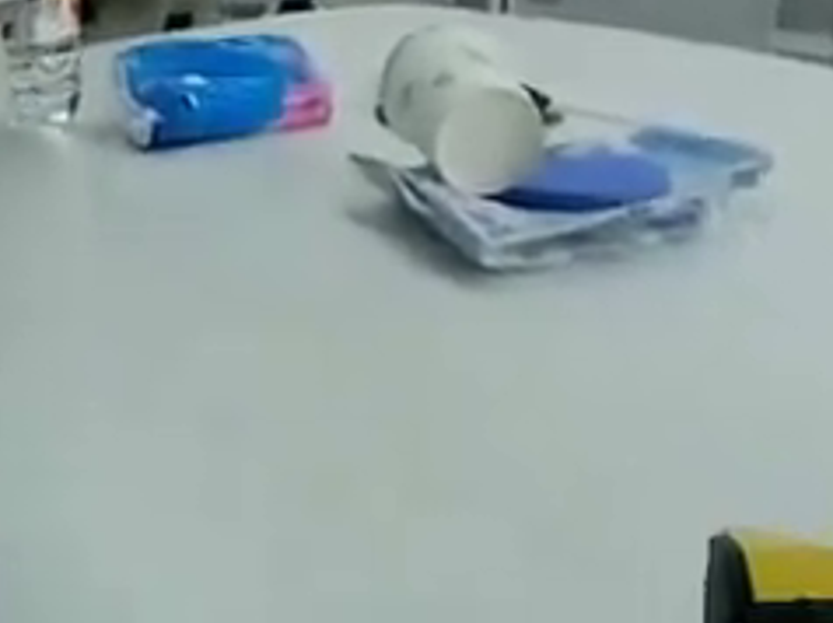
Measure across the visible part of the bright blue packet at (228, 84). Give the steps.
Actual span ~ 13.8 cm
Edges: (119, 99), (316, 73)
Apparent span = sqrt((316 - 119)**2 + (99 - 73)**2) = 199 px
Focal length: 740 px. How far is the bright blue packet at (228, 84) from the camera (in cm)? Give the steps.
Depth = focal length * actual span / apparent span = 740 * 13.8 / 199 = 51.3 cm
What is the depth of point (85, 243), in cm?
33.6
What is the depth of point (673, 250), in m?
0.315
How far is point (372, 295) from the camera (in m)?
0.284
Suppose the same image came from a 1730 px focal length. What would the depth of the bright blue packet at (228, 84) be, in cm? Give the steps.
Depth = focal length * actual span / apparent span = 1730 * 13.8 / 199 = 120.0 cm
